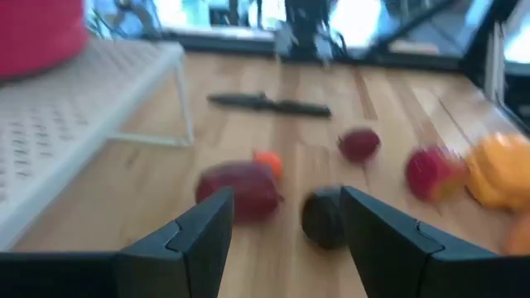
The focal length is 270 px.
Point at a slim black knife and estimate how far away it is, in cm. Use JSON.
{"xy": [251, 102], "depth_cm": 44.3}
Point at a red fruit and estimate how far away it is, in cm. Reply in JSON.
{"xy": [359, 141], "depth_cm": 33.1}
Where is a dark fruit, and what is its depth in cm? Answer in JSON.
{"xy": [323, 228], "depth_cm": 23.9}
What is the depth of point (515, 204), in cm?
29.1
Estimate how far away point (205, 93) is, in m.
0.48
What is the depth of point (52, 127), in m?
0.17
